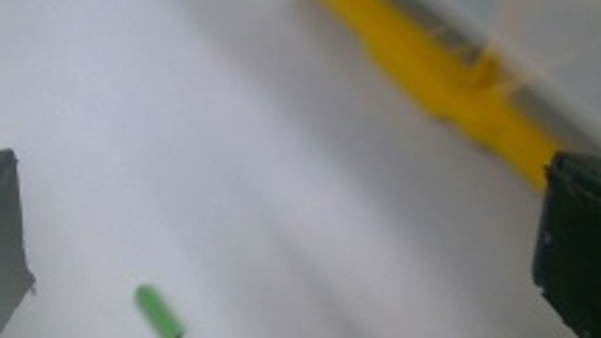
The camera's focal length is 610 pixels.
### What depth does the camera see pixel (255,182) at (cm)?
26.7 cm

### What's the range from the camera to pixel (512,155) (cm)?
26.4 cm

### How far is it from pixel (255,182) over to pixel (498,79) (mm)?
111 mm

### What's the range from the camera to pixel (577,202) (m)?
0.091 m

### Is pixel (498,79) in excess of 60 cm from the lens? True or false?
False

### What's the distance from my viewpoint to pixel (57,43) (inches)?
12.6 in

